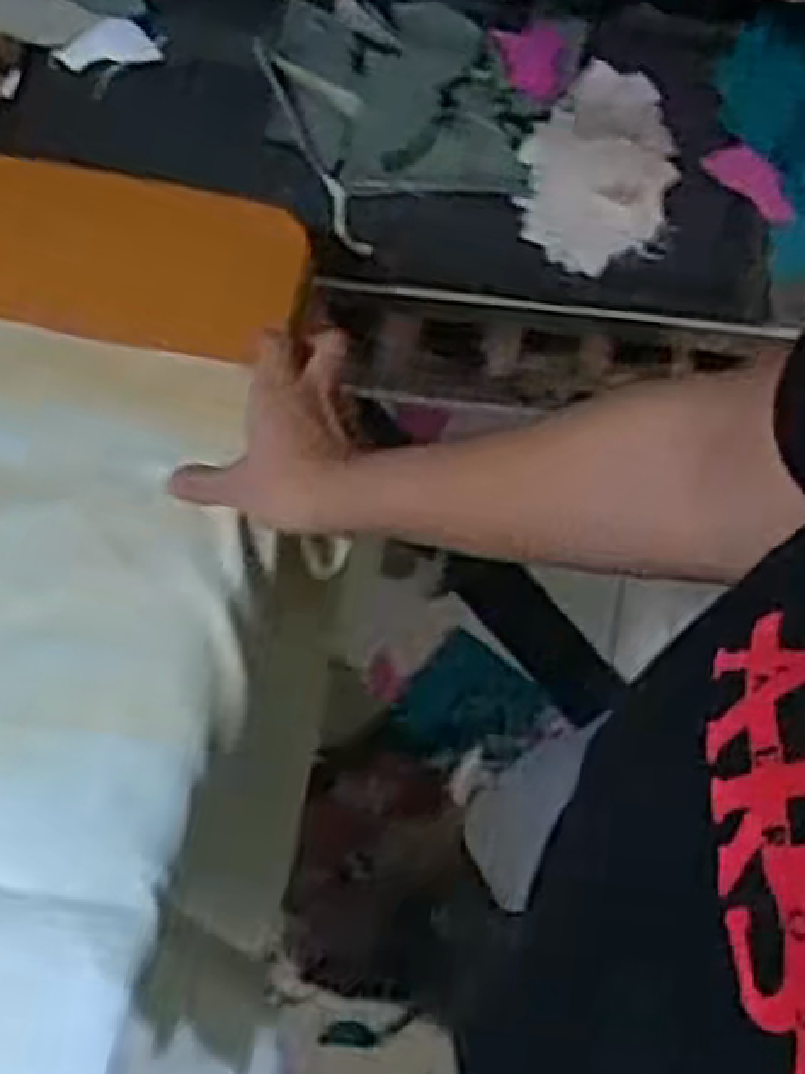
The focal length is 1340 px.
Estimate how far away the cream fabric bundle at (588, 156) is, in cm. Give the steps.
Edge pixels: (597, 60), (597, 278)
True span ~ 14.4 cm
Span in pixels = 278 - 60 = 218 px
Distance = focal length * true span / span in pixels = 1340 * 14.4 / 218 = 88.5 cm
